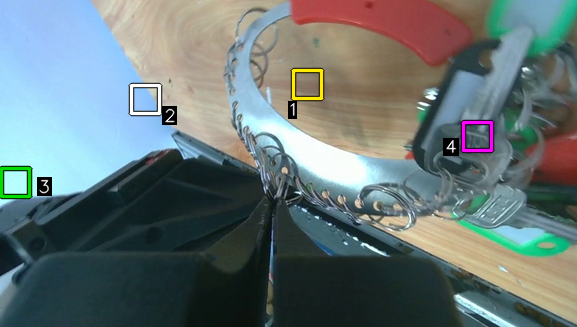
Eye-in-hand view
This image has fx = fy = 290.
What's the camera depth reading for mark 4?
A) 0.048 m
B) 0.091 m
B
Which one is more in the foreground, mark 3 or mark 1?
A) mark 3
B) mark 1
B
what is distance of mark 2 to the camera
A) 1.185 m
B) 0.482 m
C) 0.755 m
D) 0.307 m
C
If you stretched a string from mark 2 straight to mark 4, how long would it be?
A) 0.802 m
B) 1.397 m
A
